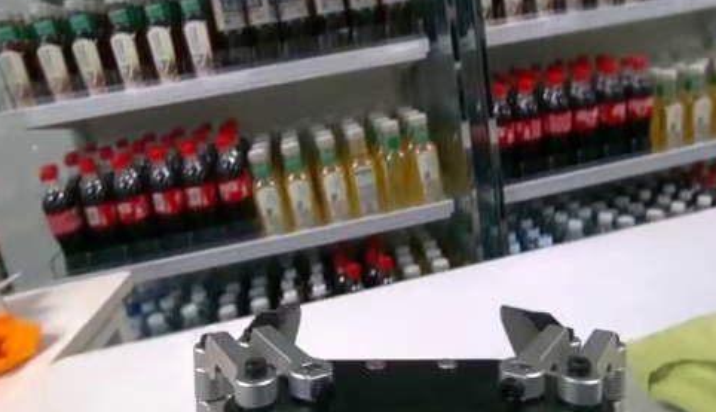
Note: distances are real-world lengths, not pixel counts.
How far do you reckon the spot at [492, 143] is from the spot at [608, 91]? 14.3 inches
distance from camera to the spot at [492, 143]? Its depth is about 38.9 inches.
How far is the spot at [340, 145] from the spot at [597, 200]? Best guess: 29.4 inches.
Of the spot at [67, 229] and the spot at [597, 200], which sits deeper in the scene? The spot at [597, 200] is further.
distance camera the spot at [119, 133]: Roughly 52.0 inches from the viewpoint.
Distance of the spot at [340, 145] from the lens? I'd estimate 44.0 inches.
